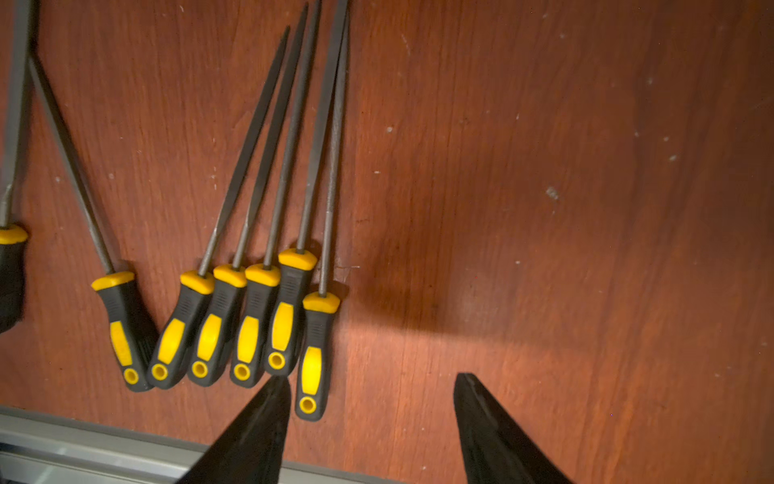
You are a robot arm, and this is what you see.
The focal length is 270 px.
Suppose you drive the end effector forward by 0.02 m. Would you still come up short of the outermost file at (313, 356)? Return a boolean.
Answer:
True
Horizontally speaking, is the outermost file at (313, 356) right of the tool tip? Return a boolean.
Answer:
False
